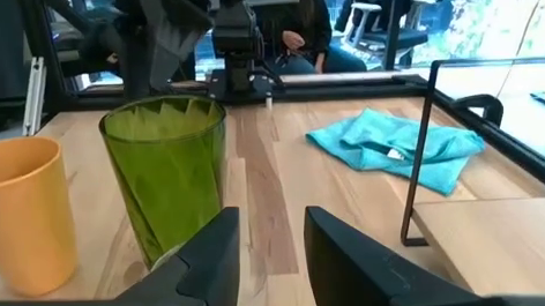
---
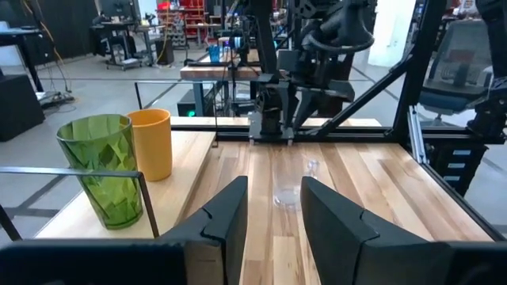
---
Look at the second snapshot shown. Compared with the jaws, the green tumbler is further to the left in the image.
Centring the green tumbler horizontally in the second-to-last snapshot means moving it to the right.
